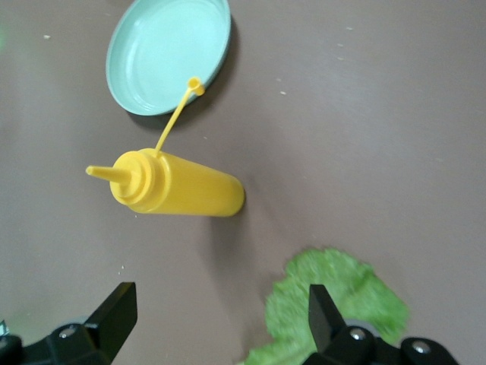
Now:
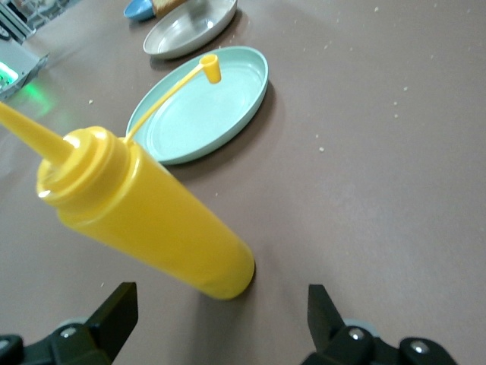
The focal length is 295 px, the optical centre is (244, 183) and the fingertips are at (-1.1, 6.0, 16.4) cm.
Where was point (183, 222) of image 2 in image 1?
[200, 189]
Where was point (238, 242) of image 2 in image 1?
[232, 181]
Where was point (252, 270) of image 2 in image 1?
[243, 195]
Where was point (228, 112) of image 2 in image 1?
[200, 53]
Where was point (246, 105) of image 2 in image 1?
[216, 45]
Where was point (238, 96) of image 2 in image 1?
[206, 34]
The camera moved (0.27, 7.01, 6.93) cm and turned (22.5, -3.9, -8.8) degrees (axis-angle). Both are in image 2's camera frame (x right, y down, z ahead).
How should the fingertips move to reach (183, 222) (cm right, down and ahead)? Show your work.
Same point in image 1: (200, 189)
Lens distortion: small
Corrected for the turn = (200, 189) rotated by (-22.5, 3.9, 8.8) degrees = (208, 305)
Shift in y = 305 - 222 = 83 px
Pixels from centre = 305 - 183 = 122 px
Depth = (focal length * move down - pixels from centre * move ahead) / shift = (295 * 7.01 - 122 * 6.93) / 83 = (2067.95 - 845.46) / 83 = 1222.49 / 83 = 14.7 cm
Right of the camera = (x - centre x) * depth / focal length = (183 - 244) * 14.7 / 295 = -3.0 cm
Down from the camera = (y - centre y) * depth / focal length = (222 - 183) * 14.7 / 295 = 1.9 cm
Offset = (right, down, depth) - fingertips = (-3.0, 1.9, 14.7) - (-1.1, 6.0, 16.4) = (-1.9, -4.1, -1.7) cm
Would closing now pinch that exact spot? no
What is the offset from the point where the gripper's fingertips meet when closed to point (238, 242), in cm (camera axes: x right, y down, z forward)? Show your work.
Same point in image 1: (232, 181)
Lens distortion: small
Corrected for the turn = (232, 181) rotated by (-22.5, 3.9, 8.8) degrees = (243, 302)
Shift in y = 302 - 242 = 60 px
Pixels from centre = 302 - 183 = 119 px
Depth = (focal length * move down - pixels from centre * move ahead) / shift = (295 * 7.01 - 119 * 6.93) / 60 = (2067.95 - 824.67) / 60 = 1243.28 / 60 = 20.7 cm
Right of the camera = (x - centre x) * depth / focal length = (238 - 244) * 20.7 / 295 = -0.4 cm
Down from the camera = (y - centre y) * depth / focal length = (242 - 183) * 20.7 / 295 = 4.1 cm
Offset = (right, down, depth) - fingertips = (-0.4, 4.1, 20.7) - (-1.1, 6.0, 16.4) = (0.7, -1.9, 4.3) cm
Would closing now pinch that exact spot? no
